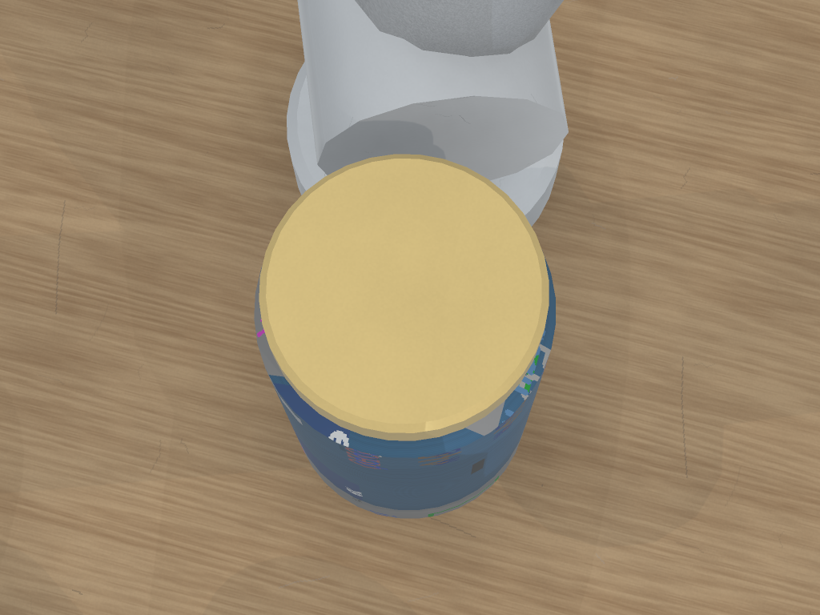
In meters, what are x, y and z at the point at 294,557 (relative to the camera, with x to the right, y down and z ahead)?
(-0.040, 0.086, 0.518)

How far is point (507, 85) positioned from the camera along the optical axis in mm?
413

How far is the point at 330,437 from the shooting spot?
396 mm

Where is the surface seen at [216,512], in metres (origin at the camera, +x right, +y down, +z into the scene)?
(-0.067, 0.071, 0.522)

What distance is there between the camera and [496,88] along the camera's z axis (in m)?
0.41

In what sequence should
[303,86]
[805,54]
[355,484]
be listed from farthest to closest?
[805,54]
[303,86]
[355,484]

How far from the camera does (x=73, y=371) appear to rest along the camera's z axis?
53.6cm

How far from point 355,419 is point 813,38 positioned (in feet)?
0.93

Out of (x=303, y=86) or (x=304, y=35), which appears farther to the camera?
(x=303, y=86)

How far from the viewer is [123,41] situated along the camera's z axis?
0.57 metres

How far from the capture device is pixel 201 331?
0.54m

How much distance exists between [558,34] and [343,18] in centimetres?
16.5

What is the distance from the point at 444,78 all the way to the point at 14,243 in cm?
21.2

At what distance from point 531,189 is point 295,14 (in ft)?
0.41

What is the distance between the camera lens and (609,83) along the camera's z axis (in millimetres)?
563

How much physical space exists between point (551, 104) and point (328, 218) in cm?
7.7

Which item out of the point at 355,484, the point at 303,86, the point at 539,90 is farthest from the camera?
the point at 303,86

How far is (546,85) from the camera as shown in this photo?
425 mm

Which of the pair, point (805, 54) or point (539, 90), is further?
point (805, 54)

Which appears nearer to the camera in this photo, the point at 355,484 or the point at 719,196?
the point at 355,484

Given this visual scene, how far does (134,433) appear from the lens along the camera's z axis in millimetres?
530

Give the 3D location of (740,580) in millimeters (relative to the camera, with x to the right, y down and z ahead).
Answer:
(113, 94, 514)

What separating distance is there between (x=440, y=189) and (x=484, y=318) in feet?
0.12
